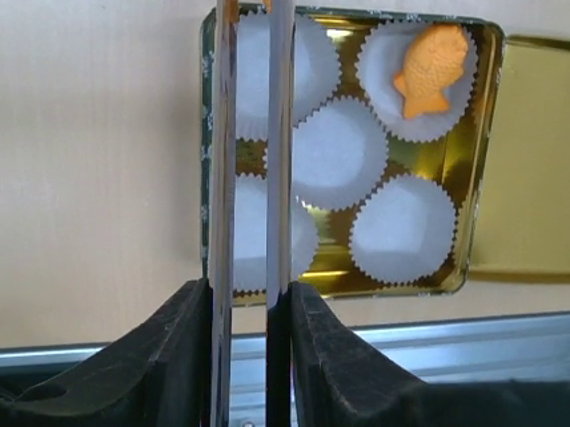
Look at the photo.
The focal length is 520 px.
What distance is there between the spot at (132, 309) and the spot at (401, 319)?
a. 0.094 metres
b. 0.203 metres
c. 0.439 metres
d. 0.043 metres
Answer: b
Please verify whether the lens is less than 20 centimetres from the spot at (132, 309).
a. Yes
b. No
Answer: b
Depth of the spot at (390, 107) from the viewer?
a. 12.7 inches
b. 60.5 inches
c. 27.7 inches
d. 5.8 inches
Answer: a
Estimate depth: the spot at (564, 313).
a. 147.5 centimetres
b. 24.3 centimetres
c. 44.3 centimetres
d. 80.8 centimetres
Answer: c
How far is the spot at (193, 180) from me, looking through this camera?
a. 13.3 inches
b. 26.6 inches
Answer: a
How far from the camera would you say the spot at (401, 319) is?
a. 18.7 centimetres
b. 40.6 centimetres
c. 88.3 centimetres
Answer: b
